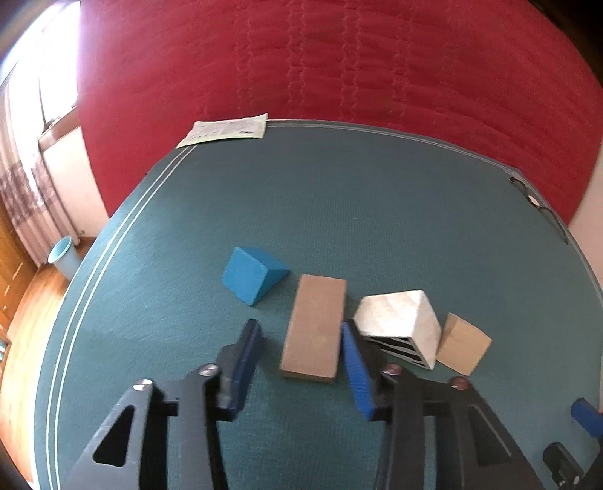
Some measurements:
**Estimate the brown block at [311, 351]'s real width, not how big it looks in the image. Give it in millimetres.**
roughly 27 mm

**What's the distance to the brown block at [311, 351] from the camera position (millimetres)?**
roughly 108 mm

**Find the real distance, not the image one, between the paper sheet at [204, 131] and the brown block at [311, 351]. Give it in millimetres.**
roughly 395 mm

